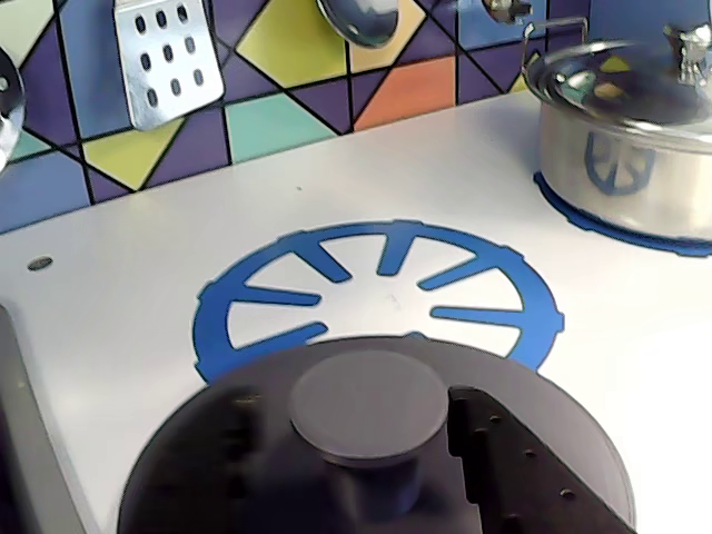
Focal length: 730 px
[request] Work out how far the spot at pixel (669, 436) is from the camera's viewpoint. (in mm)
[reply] Somewhere near 151 mm.
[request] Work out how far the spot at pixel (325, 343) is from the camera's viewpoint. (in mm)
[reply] Somewhere near 182 mm.
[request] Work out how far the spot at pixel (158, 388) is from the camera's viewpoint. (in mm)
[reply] Somewhere near 173 mm.
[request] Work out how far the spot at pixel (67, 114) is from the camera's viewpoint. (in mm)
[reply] Somewhere near 244 mm.
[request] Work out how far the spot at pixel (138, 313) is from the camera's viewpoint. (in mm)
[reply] Somewhere near 202 mm.
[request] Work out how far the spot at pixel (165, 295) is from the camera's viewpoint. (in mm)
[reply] Somewhere near 210 mm.
